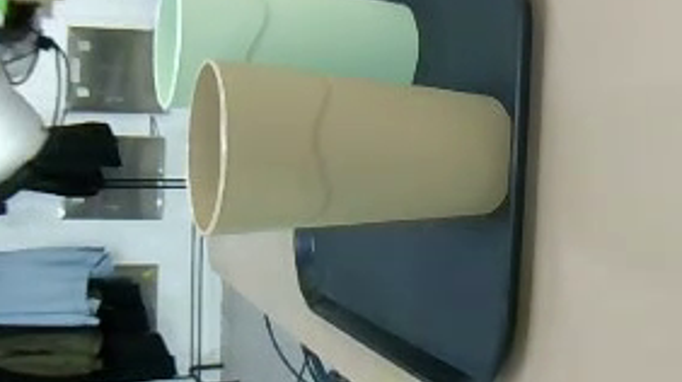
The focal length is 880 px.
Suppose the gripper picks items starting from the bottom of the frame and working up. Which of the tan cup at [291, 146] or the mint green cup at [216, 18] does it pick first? the tan cup
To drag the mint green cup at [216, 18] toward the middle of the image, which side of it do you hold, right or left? right
